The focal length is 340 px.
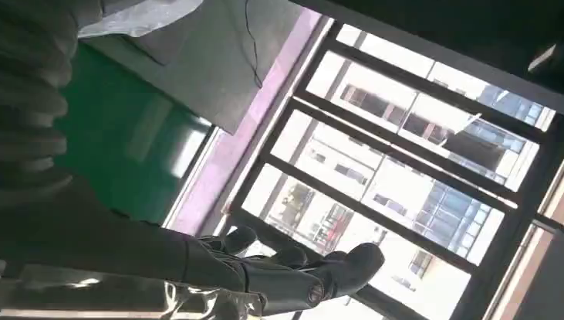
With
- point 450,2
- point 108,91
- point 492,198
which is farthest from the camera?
point 492,198

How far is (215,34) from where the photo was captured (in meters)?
0.574

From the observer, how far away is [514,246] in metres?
1.977

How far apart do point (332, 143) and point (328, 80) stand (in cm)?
50.4

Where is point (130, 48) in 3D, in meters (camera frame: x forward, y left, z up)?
(0.454, 0.201, 0.149)

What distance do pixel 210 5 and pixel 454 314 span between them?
7.366 feet

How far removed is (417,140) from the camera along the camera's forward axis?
2.343 m

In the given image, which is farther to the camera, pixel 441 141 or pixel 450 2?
pixel 441 141

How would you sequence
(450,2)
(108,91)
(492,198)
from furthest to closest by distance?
1. (492,198)
2. (108,91)
3. (450,2)

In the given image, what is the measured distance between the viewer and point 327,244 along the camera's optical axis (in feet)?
7.775

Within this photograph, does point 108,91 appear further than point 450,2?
Yes

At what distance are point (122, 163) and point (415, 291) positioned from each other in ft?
6.970

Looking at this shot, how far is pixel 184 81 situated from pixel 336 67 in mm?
2174

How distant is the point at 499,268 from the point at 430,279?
41.0cm

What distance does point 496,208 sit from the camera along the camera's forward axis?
2.098m

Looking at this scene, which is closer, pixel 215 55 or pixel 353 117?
pixel 215 55

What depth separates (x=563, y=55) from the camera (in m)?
0.318

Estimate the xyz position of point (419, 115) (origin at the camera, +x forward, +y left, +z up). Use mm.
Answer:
(2368, -987, 319)

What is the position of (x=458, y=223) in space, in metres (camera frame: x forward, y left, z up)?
(2.150, -1.171, -0.422)

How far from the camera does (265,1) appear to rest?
26.03 inches

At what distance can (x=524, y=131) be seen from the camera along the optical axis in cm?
213.2

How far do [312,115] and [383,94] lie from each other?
547 mm

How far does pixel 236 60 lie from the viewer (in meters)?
0.676
